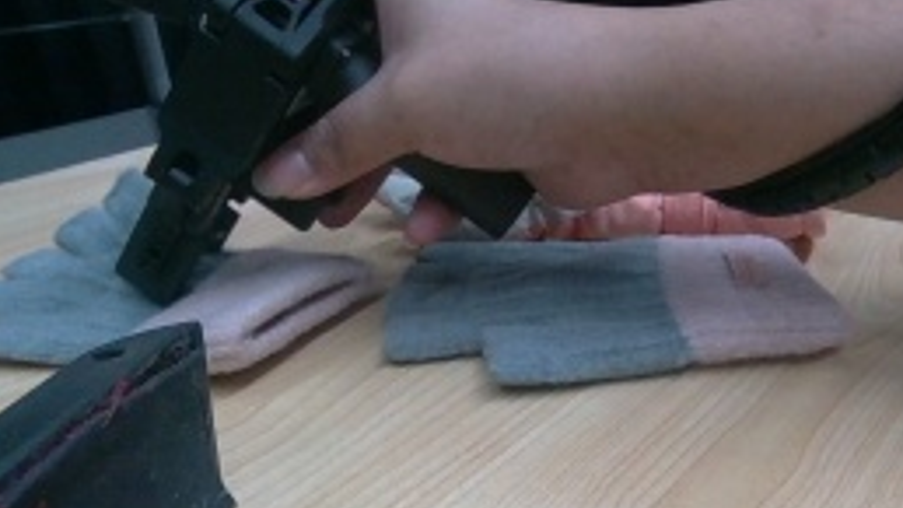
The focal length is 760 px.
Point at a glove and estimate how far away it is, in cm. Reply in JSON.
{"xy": [575, 313], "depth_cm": 26.7}
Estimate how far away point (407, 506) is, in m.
0.197
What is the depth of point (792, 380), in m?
0.241
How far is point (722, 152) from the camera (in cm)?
22.2
